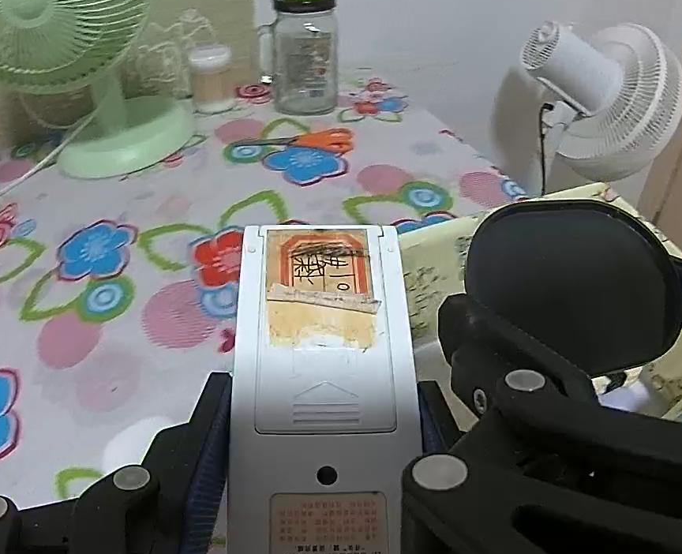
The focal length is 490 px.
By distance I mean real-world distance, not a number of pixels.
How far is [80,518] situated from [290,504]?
45mm

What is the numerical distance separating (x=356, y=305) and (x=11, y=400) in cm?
28.0

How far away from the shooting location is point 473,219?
0.807 ft

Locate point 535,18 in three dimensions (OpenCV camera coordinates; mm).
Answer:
(356, -461, 735)

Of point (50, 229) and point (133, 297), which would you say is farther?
point (50, 229)

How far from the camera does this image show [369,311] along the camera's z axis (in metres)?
0.121

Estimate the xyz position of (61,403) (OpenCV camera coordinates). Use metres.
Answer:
(-0.180, 0.084, 0.269)

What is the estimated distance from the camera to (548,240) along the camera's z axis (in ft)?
0.424

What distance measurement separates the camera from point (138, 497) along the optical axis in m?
0.071

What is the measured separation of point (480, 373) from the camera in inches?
3.67

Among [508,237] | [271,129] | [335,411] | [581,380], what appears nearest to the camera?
[581,380]

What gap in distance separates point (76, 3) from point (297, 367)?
0.374 m

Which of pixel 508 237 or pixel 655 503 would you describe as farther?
pixel 508 237

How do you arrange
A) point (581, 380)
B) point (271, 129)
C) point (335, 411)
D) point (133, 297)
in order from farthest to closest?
point (271, 129), point (133, 297), point (335, 411), point (581, 380)

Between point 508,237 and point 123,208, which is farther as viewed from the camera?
point 123,208

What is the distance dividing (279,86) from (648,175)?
3.617 ft

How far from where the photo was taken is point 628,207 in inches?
10.38

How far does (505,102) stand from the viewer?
0.838 metres

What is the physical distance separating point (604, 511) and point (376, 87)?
62.9cm

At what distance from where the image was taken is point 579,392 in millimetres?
75

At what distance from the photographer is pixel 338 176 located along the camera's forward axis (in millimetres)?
455

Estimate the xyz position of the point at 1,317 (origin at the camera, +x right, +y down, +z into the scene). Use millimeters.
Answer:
(-270, 35, 319)

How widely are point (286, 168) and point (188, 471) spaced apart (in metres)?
0.412
